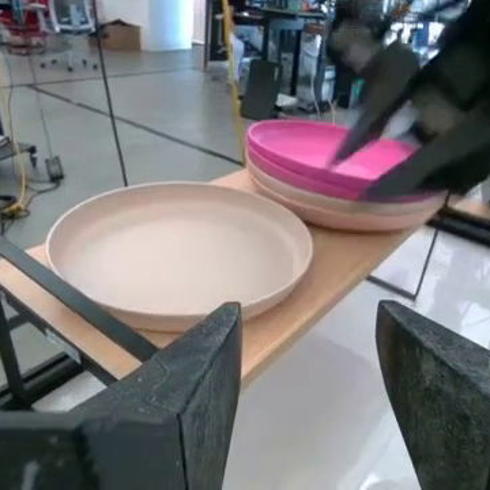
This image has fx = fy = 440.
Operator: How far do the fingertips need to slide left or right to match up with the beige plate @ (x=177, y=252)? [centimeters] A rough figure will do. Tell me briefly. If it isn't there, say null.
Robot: Maybe 9 cm left.
